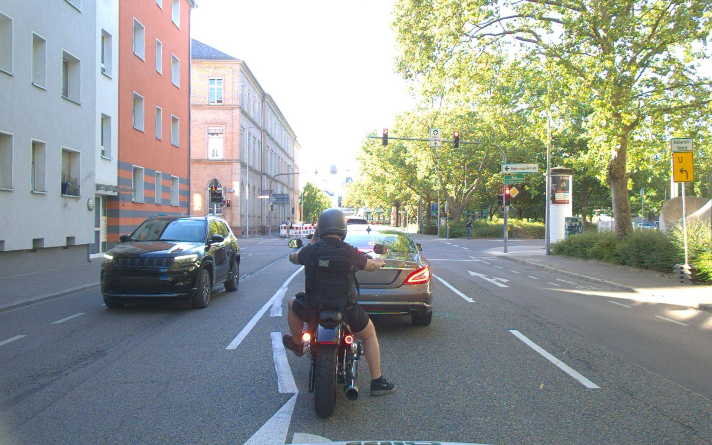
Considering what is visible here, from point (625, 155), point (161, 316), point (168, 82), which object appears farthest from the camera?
point (168, 82)

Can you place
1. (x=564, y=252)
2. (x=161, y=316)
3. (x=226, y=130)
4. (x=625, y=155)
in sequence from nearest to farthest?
(x=161, y=316) → (x=625, y=155) → (x=564, y=252) → (x=226, y=130)

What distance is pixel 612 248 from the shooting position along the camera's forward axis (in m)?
20.6

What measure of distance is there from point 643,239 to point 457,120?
3209cm

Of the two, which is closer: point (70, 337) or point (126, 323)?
point (70, 337)

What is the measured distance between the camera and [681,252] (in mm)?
15751

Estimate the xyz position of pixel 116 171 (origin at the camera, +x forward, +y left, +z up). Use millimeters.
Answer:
(21721, 8882, 1644)

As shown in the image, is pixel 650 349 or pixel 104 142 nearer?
pixel 650 349

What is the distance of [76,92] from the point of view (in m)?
18.7

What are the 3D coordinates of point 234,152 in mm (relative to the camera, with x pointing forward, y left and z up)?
(48090, 10190, 5081)

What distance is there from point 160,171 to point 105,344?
1985cm

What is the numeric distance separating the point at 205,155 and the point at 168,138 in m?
20.9

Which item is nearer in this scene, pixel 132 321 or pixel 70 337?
pixel 70 337

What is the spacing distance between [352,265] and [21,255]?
14.0 meters

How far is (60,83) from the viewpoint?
17.3 meters

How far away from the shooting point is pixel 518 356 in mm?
6934

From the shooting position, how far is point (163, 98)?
26988 millimetres

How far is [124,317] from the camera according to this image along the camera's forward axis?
9910 millimetres

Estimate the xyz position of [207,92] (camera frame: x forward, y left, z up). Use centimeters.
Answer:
(4812, 1245, 965)

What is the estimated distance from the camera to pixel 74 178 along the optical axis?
18.7m

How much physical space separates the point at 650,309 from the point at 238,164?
40433mm

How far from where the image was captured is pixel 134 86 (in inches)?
917

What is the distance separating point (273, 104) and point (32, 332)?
57.7 m
